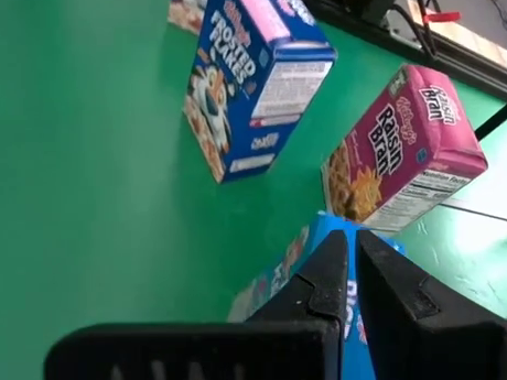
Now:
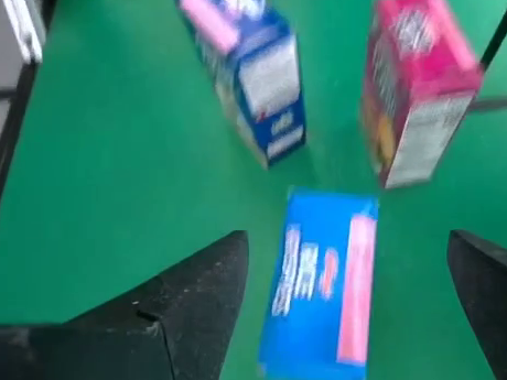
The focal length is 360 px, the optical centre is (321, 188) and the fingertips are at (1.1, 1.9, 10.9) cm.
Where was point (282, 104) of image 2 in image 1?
[280, 121]
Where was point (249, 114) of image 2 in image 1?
[250, 113]
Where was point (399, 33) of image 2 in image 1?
[429, 98]
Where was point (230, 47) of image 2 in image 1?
[276, 35]
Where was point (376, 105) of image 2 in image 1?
[361, 161]
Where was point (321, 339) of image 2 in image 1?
out of view
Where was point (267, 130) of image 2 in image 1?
[249, 140]
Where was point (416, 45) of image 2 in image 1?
[443, 114]
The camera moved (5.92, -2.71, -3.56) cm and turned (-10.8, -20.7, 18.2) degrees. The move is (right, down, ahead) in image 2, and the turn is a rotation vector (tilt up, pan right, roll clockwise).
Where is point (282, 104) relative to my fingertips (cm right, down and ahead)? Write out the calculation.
Same point in image 1: (280, 121)
Lens distortion: small
Corrected for the turn = (280, 121) rotated by (10.8, 20.7, -18.2) degrees = (379, 43)
Parallax in x = 379 - 282 = 97 px
Pixels from centre = 379 - 321 = 58 px
Depth = (focal length × move right - pixels from centre × move ahead) / parallax = (360 × 5.92 - 58 × (-3.56)) / 97 = (2131.2 - (-206.48)) / 97 = 2337.68 / 97 = 24.1 cm
Right of the camera = (x - centre x) × depth / focal length = (282 - 321) × 24.1 / 360 = -2.6 cm
Down from the camera = (y - centre y) × depth / focal length = (104 - 188) × 24.1 / 360 = -5.6 cm
From the fingertips = (right, down, depth) - fingertips = (-2.6, -5.6, 24.1) - (1.1, 1.9, 10.9) = (-3.7, -7.5, 13.2) cm
Between the fingers? no
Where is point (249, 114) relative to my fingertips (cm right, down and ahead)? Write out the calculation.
Same point in image 1: (250, 113)
Lens distortion: small
Corrected for the turn = (250, 113) rotated by (10.8, 20.7, -18.2) degrees = (347, 47)
Parallax in x = 347 - 249 = 98 px
Pixels from centre = 347 - 321 = 26 px
Depth = (focal length × move right - pixels from centre × move ahead) / parallax = (360 × 5.92 - 26 × (-3.56)) / 98 = (2131.2 - (-92.56)) / 98 = 2223.76 / 98 = 22.7 cm
Right of the camera = (x - centre x) × depth / focal length = (249 - 321) × 22.7 / 360 = -4.5 cm
Down from the camera = (y - centre y) × depth / focal length = (114 - 188) × 22.7 / 360 = -4.7 cm
From the fingertips = (right, down, depth) - fingertips = (-4.5, -4.7, 22.7) - (1.1, 1.9, 10.9) = (-5.6, -6.6, 11.8) cm
Between the fingers? no
